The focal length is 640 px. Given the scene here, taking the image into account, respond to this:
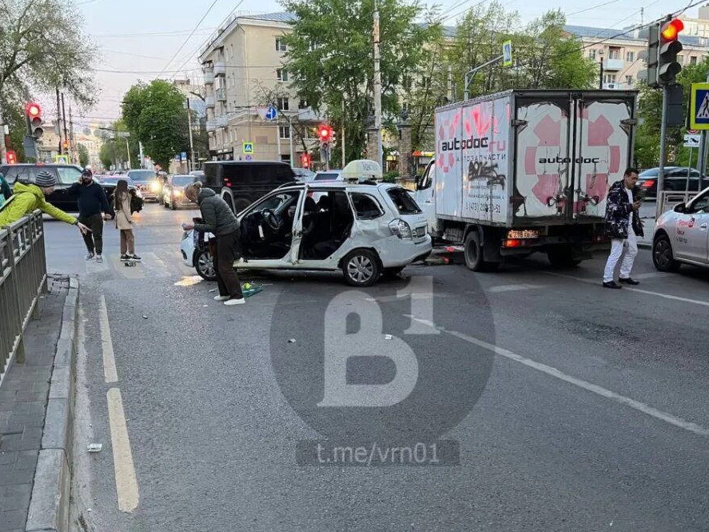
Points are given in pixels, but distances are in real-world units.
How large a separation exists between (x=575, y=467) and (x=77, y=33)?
139 feet

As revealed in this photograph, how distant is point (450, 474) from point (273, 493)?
107 centimetres

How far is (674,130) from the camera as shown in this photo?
50087mm

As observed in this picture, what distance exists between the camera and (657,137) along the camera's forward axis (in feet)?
159

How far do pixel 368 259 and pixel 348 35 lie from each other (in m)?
35.2

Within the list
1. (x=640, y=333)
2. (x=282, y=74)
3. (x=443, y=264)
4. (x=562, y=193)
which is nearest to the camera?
(x=640, y=333)

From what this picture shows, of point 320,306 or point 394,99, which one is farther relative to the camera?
point 394,99

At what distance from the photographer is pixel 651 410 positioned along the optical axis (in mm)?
4785

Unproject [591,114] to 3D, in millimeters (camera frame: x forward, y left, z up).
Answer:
(10425, -3903, 2497)

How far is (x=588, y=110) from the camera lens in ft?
34.1

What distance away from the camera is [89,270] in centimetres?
1247

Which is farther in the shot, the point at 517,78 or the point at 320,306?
the point at 517,78

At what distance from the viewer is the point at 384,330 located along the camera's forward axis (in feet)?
24.3

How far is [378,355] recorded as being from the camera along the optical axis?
21.0 ft

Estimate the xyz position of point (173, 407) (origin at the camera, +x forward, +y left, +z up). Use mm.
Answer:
(5174, 1437, -1123)

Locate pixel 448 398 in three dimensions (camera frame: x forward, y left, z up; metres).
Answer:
(5.17, -0.76, -1.07)

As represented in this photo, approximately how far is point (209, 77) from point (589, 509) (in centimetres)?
7795

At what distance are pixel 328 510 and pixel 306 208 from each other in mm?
7261

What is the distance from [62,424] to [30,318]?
11.0ft

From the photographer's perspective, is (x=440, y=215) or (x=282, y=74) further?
(x=282, y=74)

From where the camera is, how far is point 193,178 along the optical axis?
28036 millimetres

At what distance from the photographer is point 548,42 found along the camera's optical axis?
49.1 m

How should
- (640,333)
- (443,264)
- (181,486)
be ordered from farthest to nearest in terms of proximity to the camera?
(443,264) > (640,333) > (181,486)
